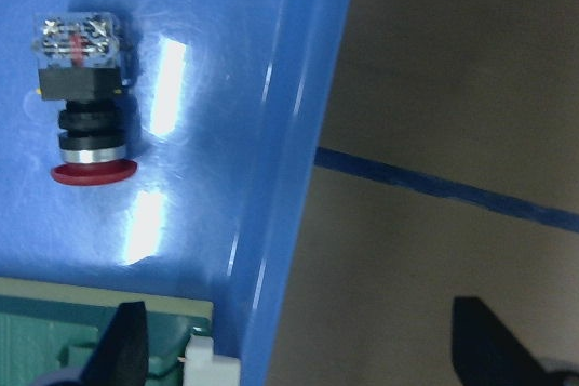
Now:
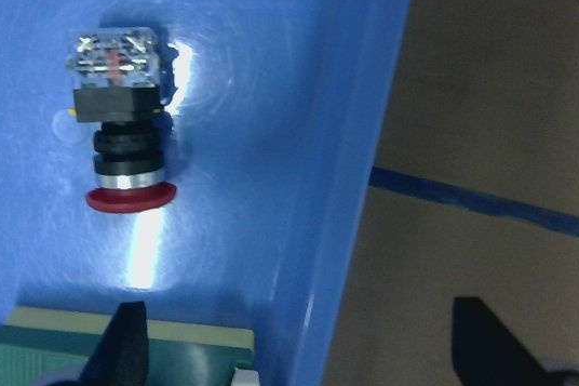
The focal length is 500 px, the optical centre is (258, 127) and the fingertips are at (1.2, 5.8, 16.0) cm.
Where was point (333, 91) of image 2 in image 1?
[282, 80]
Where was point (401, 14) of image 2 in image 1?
[343, 8]
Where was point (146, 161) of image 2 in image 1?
[107, 138]
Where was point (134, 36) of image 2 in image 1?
[96, 20]
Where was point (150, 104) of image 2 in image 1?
[111, 84]
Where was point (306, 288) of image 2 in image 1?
[256, 265]
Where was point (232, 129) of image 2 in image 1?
[192, 110]
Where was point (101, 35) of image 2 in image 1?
[64, 18]
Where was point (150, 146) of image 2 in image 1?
[111, 124]
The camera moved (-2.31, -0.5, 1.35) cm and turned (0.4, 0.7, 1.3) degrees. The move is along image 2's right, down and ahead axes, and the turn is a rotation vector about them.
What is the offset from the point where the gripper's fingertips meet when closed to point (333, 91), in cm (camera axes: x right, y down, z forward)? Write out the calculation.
In image 1: (282, 80)
Lens distortion: small
Corrected for the turn = (282, 80) rotated by (-0.4, -0.7, -1.3) degrees = (275, 83)
Parallax in x = 275 - 333 = -58 px
Pixels from centre = 275 - 258 = 17 px
Depth = (focal length * move right - pixels from centre * move ahead) / parallax = (500 * (-2.31) - 17 * 1.35) / (-58) = (-1155 - 22.95) / (-58) = -1177.95 / (-58) = 20.3 cm
Right of the camera = (x - centre x) * depth / focal length = (333 - 258) * 20.3 / 500 = 3.0 cm
Down from the camera = (y - centre y) * depth / focal length = (91 - 127) * 20.3 / 500 = -1.5 cm
Offset = (right, down, depth) - fingertips = (3.0, -1.5, 20.3) - (1.2, 5.8, 16.0) = (1.8, -7.3, 4.3) cm
Between the fingers? no
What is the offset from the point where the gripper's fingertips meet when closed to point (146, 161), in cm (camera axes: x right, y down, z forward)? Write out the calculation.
In image 1: (107, 138)
Lens distortion: small
Corrected for the turn = (107, 138) rotated by (-0.4, -0.7, -1.3) degrees = (101, 145)
Parallax in x = 101 - 146 = -45 px
Pixels from centre = 101 - 258 = -157 px
Depth = (focal length * move right - pixels from centre * move ahead) / parallax = (500 * (-2.31) - (-157) * 1.35) / (-45) = (-1155 - (-211.95)) / (-45) = -943.05 / (-45) = 21.0 cm
Right of the camera = (x - centre x) * depth / focal length = (146 - 258) * 21.0 / 500 = -4.7 cm
Down from the camera = (y - centre y) * depth / focal length = (161 - 127) * 21.0 / 500 = 1.4 cm
Offset = (right, down, depth) - fingertips = (-4.7, 1.4, 21.0) - (1.2, 5.8, 16.0) = (-5.9, -4.4, 5.0) cm
Between the fingers? no
